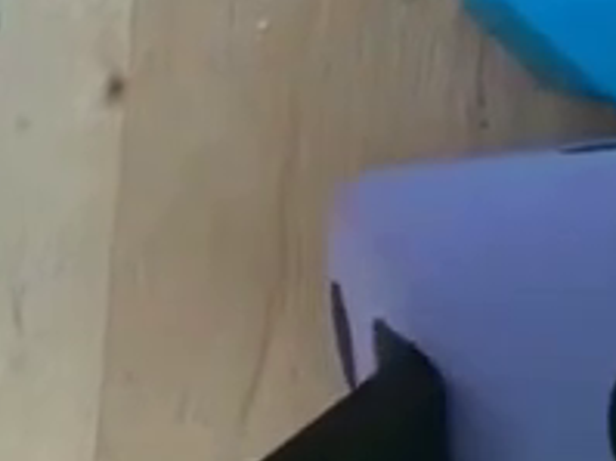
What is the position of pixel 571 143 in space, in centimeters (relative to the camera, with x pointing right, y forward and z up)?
(4.1, 15.3, 1.4)

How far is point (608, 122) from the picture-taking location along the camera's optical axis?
0.499 ft

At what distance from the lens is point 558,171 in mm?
97

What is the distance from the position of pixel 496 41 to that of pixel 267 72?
0.111ft

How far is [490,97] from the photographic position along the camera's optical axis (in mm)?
150

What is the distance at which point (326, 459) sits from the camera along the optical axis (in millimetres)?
79

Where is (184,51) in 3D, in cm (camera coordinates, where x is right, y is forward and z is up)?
(-1.7, 14.7, 2.5)

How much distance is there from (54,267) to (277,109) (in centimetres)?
3.9

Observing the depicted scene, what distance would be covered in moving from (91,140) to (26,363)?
0.115ft

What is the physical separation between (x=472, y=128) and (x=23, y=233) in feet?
0.22

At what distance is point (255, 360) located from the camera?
0.16 meters

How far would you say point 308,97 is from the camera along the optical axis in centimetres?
14.9

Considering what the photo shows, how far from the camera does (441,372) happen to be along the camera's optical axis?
0.09 meters

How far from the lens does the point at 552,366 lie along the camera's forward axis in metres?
0.09

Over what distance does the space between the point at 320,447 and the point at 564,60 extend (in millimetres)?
69

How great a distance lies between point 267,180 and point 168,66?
2.1cm

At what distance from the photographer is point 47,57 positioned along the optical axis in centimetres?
14.7

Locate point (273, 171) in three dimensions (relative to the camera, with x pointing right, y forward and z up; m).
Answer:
(-0.004, 0.152, 0.009)
